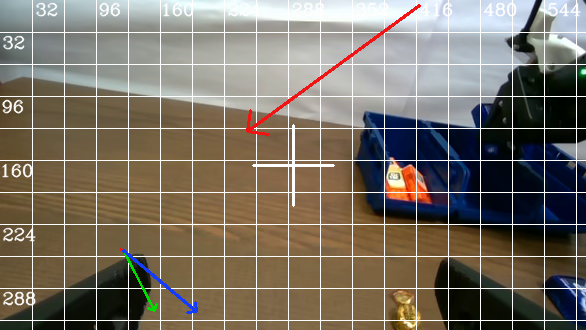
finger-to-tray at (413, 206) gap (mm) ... 311
